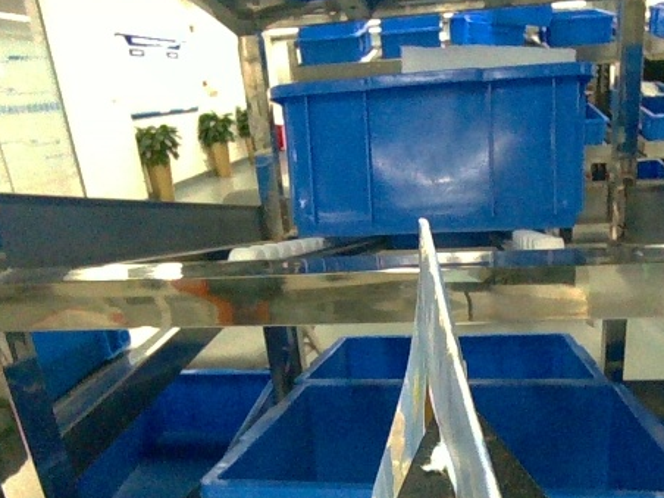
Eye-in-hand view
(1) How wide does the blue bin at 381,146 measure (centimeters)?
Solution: 16.9 centimeters
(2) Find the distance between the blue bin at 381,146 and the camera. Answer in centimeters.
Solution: 65.5 centimeters
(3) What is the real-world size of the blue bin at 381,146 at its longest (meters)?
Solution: 0.326 meters
